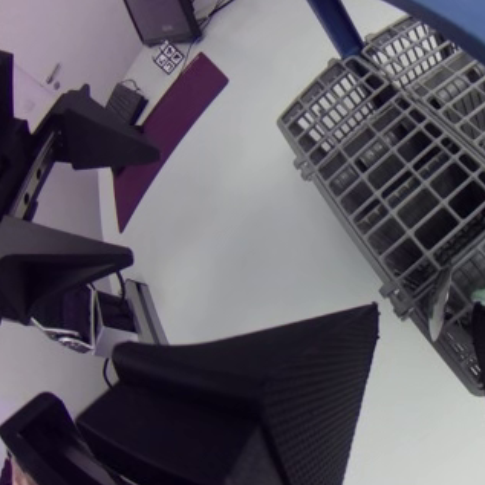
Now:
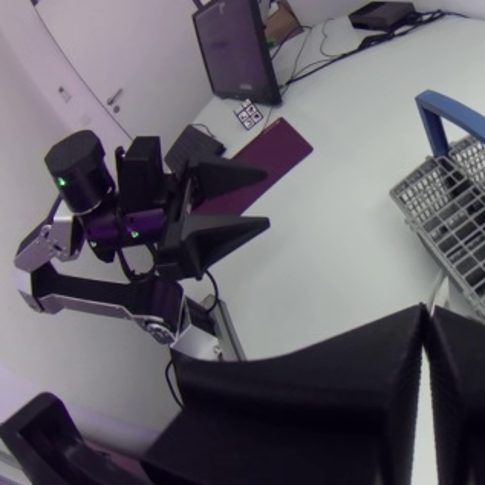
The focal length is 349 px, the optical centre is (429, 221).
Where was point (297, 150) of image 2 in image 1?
[213, 86]
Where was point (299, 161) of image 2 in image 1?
[213, 98]
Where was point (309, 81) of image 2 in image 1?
[234, 6]
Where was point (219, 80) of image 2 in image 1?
[147, 28]
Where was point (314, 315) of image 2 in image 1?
[229, 294]
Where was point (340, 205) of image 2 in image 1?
[253, 144]
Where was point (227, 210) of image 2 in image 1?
[146, 171]
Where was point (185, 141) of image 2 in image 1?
[113, 101]
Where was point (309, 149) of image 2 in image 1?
[225, 81]
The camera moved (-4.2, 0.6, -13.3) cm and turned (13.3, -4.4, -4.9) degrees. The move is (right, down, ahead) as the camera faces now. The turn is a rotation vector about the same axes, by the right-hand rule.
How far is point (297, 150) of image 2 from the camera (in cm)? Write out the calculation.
In image 1: (213, 86)
Lens distortion: too large to triangulate
Depth by eye ≈ 70.2 cm
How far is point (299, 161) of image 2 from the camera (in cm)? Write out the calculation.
In image 1: (213, 98)
Lens distortion: too large to triangulate
Depth by eye ≈ 67.8 cm
